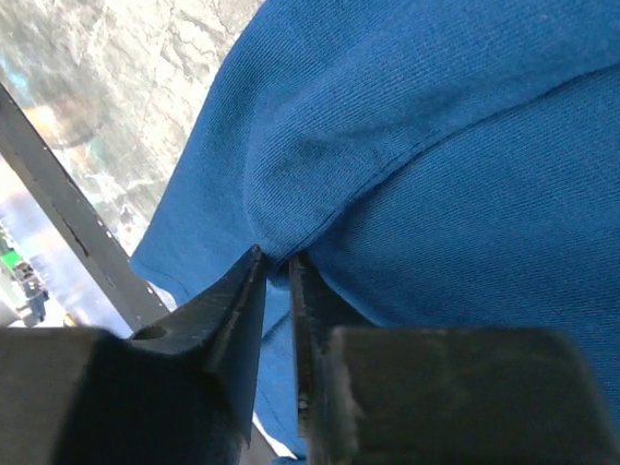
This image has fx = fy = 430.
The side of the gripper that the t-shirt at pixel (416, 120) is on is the right.
